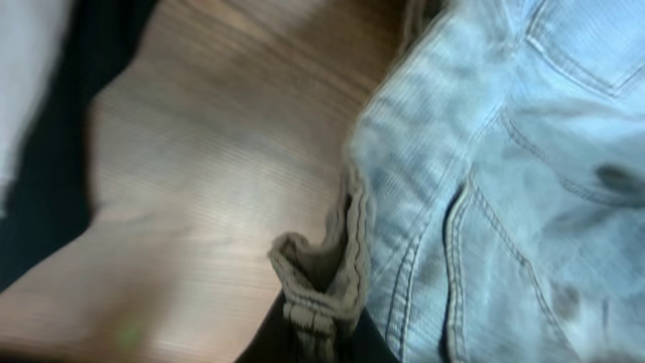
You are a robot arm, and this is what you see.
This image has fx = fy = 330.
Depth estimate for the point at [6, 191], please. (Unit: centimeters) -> 19.2 cm
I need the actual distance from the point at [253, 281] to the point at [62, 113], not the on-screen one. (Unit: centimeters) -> 18.8 cm
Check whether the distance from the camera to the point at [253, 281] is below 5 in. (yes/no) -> no
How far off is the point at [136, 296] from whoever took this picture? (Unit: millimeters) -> 281 mm
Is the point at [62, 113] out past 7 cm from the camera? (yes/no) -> yes
